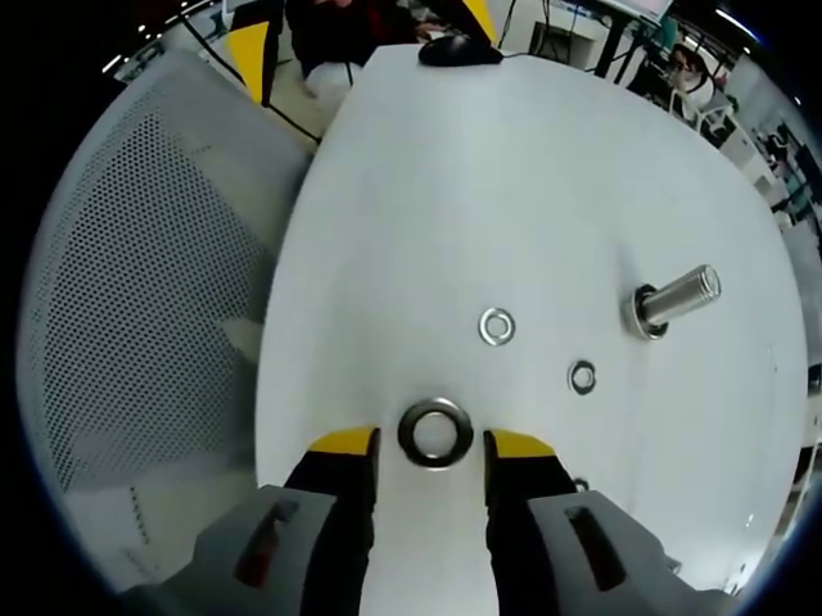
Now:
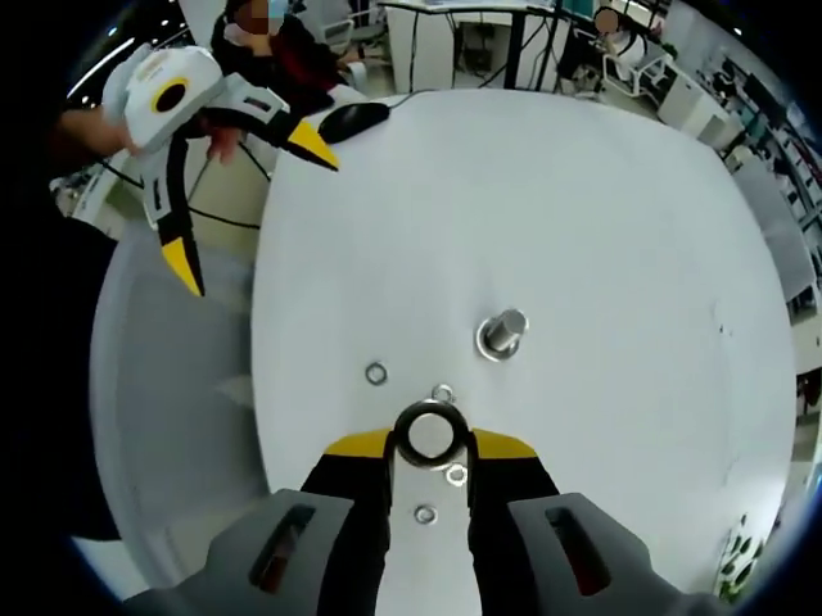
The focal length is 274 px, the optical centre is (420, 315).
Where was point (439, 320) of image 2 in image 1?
[582, 277]
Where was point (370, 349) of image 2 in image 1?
[487, 295]
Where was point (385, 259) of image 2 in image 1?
[512, 186]
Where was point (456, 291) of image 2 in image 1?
[598, 249]
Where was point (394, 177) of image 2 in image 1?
[514, 112]
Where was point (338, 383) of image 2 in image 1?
[425, 339]
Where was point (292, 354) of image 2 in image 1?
[348, 281]
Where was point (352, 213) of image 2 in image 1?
[464, 129]
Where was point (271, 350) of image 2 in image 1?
[312, 270]
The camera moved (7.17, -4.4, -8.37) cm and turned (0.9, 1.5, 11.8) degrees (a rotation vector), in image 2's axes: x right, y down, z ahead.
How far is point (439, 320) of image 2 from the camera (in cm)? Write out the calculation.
In image 1: (582, 277)
Lens distortion: too large to triangulate
Estimated depth ~ 23.1 cm
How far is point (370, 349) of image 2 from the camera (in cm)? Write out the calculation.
In image 1: (487, 295)
Lens distortion: small
Corrected for the turn = (487, 295) rotated by (-0.9, -1.5, -11.8) degrees = (474, 287)
Shift in x = 474 - 370 = 104 px
Pixels from centre = 474 - 420 = 54 px
Depth = (focal length * move right - pixels from centre * move ahead) / shift = (274 * 7.17 - 54 * (-8.37)) / 104 = (1964.58 - (-451.98)) / 104 = 2416.56 / 104 = 23.2 cm
